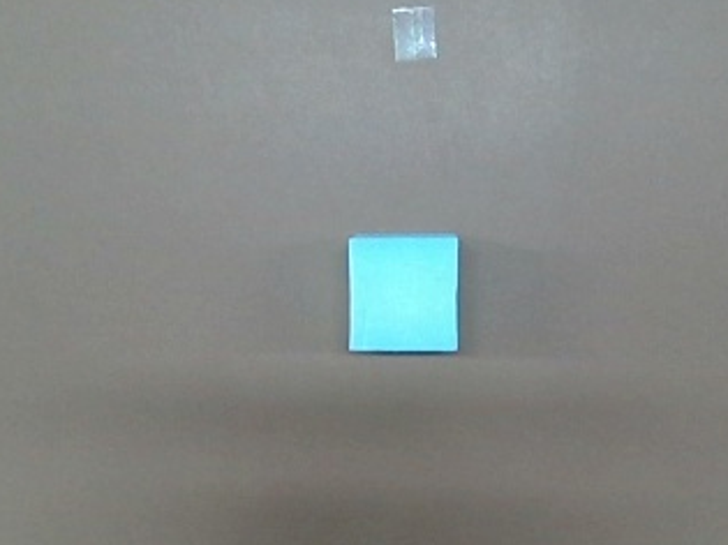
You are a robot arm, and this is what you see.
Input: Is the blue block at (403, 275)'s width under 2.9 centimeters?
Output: No.
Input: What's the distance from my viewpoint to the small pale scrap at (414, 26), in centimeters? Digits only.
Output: 52.4
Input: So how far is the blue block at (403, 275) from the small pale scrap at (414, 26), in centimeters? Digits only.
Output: 15.0
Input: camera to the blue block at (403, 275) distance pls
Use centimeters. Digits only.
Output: 49.8
